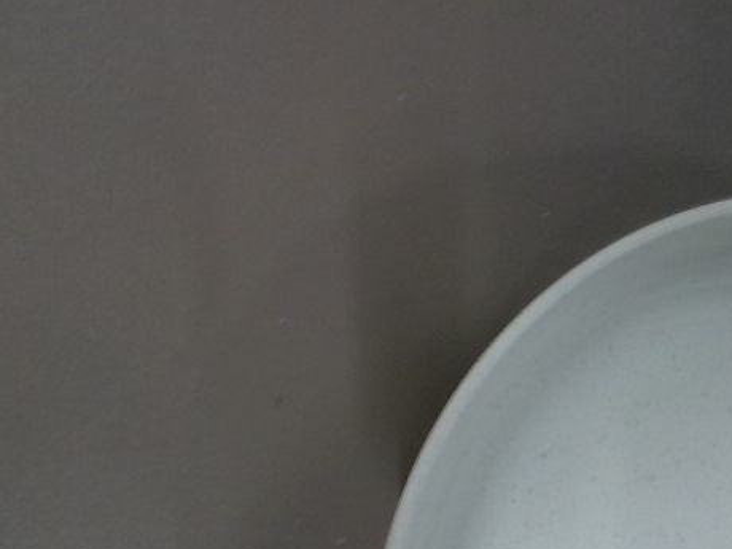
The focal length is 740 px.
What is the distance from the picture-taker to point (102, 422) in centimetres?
18.2

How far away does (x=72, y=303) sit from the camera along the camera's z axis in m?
0.182

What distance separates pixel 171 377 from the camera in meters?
0.184

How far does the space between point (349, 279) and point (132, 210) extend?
0.058 meters

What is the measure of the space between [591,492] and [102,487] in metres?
0.122

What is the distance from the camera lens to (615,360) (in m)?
0.189

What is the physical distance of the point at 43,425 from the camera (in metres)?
0.181

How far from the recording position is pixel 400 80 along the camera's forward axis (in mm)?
193

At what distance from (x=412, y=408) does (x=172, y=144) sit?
91 millimetres

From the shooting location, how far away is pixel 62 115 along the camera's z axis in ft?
0.600

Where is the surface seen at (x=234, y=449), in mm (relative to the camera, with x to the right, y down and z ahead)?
(-33, 44, 185)

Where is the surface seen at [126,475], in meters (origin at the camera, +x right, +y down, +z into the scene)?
(-0.060, 0.050, 0.182)

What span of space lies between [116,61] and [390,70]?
70 millimetres

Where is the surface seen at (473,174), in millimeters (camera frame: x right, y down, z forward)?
(28, -26, 194)

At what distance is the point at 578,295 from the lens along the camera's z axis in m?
0.178

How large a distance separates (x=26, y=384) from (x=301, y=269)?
0.246 feet

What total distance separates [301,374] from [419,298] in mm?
36

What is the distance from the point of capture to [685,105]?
202 millimetres
